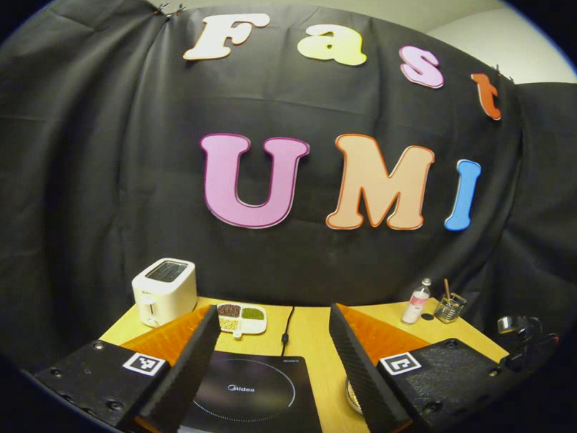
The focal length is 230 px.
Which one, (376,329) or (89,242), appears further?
(89,242)

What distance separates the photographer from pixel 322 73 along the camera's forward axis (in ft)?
1.783

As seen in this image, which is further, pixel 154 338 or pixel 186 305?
pixel 186 305

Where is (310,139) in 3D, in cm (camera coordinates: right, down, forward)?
(6.2, -23.3, 58.2)

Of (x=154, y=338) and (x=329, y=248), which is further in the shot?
(x=329, y=248)

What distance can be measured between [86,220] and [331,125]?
2.486ft

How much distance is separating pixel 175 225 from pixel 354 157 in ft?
1.819

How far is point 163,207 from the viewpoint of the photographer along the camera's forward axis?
1.964 ft

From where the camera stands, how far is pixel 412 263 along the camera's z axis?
69.5 cm

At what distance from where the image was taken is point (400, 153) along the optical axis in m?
0.593

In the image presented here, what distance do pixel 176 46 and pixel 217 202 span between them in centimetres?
66.6

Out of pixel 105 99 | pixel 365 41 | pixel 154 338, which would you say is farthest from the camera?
pixel 365 41

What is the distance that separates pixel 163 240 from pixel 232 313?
322 millimetres

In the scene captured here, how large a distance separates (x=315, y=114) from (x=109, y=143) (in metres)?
0.620

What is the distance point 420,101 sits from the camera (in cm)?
55.8

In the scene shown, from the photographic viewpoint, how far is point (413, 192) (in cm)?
62.0

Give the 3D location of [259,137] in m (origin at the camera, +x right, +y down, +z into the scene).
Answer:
(-0.077, -0.240, 0.577)

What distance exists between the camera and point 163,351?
0.253 feet

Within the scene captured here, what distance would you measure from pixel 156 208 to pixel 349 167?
571mm

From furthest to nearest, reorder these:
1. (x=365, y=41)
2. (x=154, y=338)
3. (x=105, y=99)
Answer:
(x=365, y=41), (x=105, y=99), (x=154, y=338)

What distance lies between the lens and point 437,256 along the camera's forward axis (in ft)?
2.308

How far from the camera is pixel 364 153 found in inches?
22.84

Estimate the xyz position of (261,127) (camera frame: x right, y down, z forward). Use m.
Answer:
(-0.071, -0.272, 0.572)
